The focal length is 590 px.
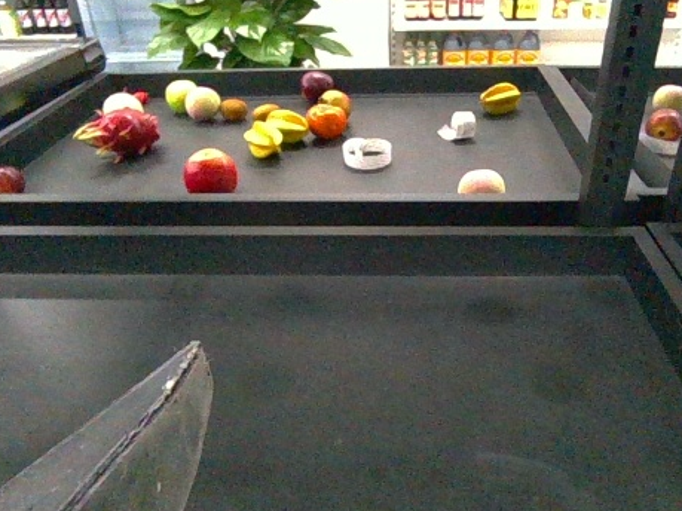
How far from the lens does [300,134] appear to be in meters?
1.290

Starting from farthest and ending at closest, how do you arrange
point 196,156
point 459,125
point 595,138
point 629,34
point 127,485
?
point 459,125 → point 196,156 → point 595,138 → point 629,34 → point 127,485

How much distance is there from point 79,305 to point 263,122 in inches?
25.66

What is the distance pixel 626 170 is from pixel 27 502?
2.750ft

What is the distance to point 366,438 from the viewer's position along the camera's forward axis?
626mm

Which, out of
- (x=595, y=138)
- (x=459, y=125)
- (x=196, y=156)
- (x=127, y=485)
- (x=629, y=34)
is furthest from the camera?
(x=459, y=125)

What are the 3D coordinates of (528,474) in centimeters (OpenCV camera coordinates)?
(18.3, 21.4, 57.3)

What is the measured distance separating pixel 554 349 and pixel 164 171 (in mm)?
856

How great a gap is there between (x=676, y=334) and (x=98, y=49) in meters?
1.596

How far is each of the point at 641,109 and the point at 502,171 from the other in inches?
16.19

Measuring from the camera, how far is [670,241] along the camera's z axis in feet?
2.560

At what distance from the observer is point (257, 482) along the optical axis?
594mm

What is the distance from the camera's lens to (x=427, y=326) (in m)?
0.760

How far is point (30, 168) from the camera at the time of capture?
1278mm

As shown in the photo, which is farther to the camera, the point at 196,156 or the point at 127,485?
the point at 196,156

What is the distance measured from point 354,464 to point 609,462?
25.3 cm

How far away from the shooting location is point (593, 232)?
0.808 m

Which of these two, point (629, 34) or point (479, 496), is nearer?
point (479, 496)

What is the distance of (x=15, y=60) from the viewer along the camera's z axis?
146.9 centimetres

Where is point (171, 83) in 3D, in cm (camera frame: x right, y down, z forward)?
(-46.4, -47.4, 164.3)

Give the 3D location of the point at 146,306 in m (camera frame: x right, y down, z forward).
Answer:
(-0.264, 0.069, 0.837)

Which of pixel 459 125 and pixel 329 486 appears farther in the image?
pixel 459 125

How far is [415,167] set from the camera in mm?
1171
